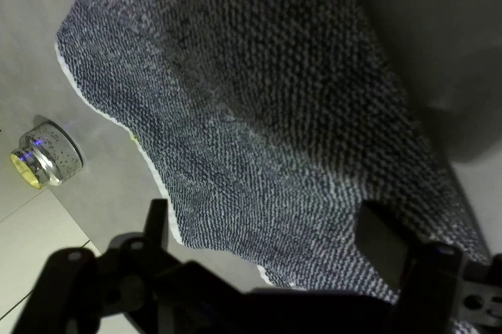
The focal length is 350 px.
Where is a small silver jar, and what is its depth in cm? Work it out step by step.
Location: (51, 152)
Endpoints: (27, 132), (63, 181)
Span in the image = √((63 − 27)² + (181 − 132)²) = 61 px
Actual span ≈ 7.8 cm
Distance = focal length × actual span / span in the image = 350 × 7.8 / 61 = 44.8 cm
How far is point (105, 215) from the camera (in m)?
0.561
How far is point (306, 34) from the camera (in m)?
0.149
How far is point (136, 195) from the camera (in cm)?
43.6
